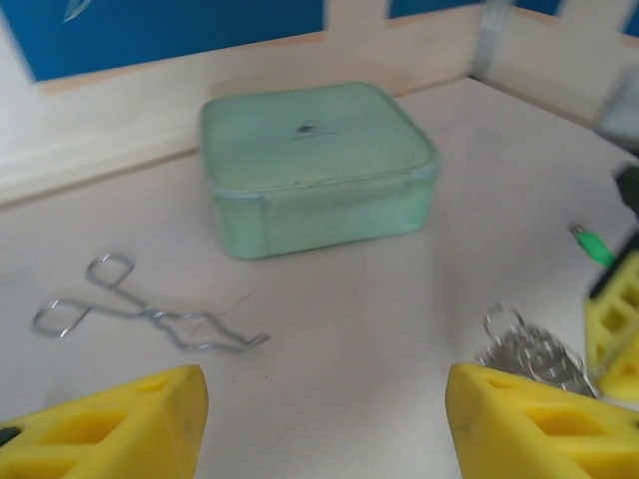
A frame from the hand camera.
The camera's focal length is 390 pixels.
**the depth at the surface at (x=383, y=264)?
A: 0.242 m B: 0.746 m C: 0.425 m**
C

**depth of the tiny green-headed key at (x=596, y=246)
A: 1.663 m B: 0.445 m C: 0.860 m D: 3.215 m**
B

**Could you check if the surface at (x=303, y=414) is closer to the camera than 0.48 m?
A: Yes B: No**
A

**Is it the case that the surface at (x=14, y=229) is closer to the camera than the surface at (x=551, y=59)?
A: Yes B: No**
A

